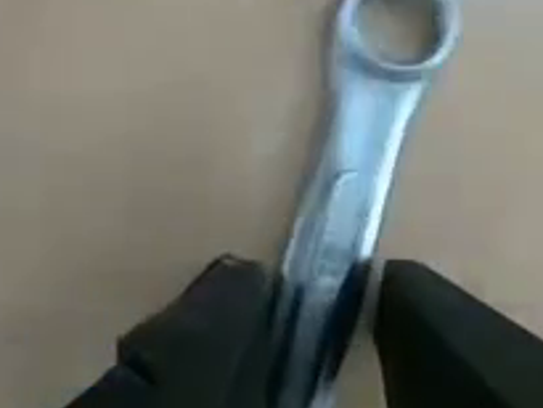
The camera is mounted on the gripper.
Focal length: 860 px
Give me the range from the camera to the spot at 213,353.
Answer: Around 0.078m.
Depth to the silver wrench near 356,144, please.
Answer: I'd say 0.111m.
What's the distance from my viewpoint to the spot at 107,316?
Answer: 0.108m, roughly.
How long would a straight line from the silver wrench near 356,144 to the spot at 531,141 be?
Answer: It's about 0.024m.
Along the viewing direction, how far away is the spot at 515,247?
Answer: 0.115m or so.
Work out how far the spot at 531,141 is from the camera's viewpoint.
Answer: 0.116m from the camera.
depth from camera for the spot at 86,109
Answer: 0.108m or so.
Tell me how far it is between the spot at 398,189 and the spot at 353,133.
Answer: Around 0.010m.
